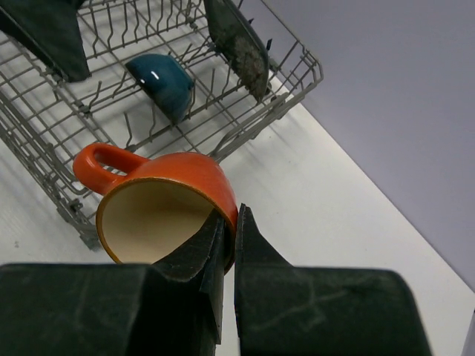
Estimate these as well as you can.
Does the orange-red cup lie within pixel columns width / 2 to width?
no
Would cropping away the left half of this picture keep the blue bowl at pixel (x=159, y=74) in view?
no
